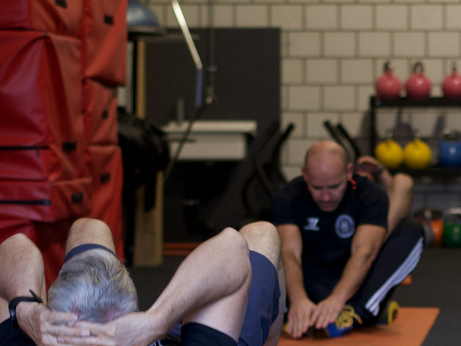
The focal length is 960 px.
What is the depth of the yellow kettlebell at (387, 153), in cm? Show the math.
Edge pixels: (378, 142), (402, 164)
True size: about 25.4 cm
Size in pixels = sqrt((402 - 378)^2 + (164 - 142)^2) = 33 px
Depth = focal length * true size / size in pixels = 960 * 25.4 / 33 = 738.9 cm
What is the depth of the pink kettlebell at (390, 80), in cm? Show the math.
Edge pixels: (388, 60), (388, 99)
True size: about 31.1 cm
Size in pixels = 99 - 60 = 39 px
Depth = focal length * true size / size in pixels = 960 * 31.1 / 39 = 765.5 cm
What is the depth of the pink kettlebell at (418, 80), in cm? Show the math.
Edge pixels: (418, 61), (418, 99)
True size: about 30.4 cm
Size in pixels = 99 - 61 = 38 px
Depth = focal length * true size / size in pixels = 960 * 30.4 / 38 = 768.0 cm
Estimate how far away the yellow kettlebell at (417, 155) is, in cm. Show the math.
Edge pixels: (417, 137), (417, 169)
True size: about 25.8 cm
Size in pixels = 169 - 137 = 32 px
Depth = focal length * true size / size in pixels = 960 * 25.8 / 32 = 774.0 cm
